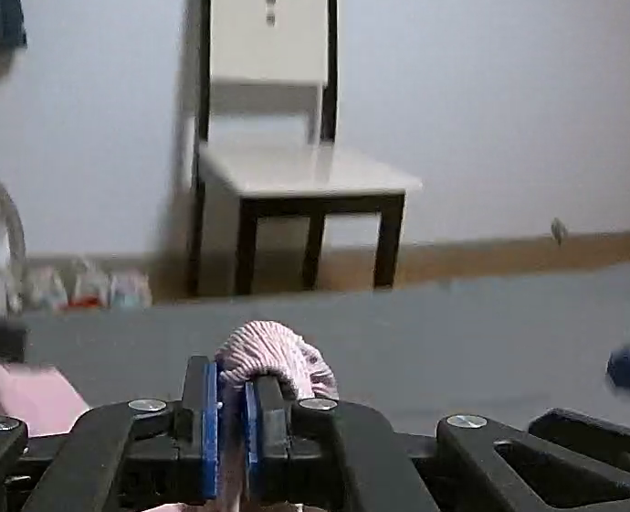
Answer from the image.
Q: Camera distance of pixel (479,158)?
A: 2.27 m
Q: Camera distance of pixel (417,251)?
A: 2.28 m
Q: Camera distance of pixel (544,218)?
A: 2.51 m
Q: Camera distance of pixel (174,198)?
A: 1.85 m
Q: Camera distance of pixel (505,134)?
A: 2.29 m
